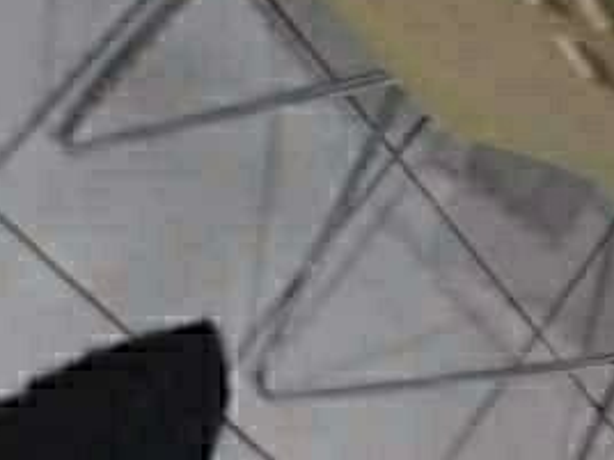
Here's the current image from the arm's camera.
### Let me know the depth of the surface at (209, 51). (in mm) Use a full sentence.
The distance from the camera to the surface at (209, 51) is 1217 millimetres.

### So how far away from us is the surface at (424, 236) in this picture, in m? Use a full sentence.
The camera sees the surface at (424, 236) at a depth of 1.454 metres.

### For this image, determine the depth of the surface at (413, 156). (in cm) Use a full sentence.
The distance from the camera to the surface at (413, 156) is 142.7 centimetres.

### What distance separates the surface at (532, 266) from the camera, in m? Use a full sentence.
The surface at (532, 266) sits 1.508 metres from the camera.

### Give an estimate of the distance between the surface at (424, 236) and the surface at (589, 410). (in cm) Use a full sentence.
The estimated distance from the surface at (589, 410) to the surface at (424, 236) is 31.3 centimetres.

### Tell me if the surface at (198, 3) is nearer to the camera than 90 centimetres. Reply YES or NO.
NO

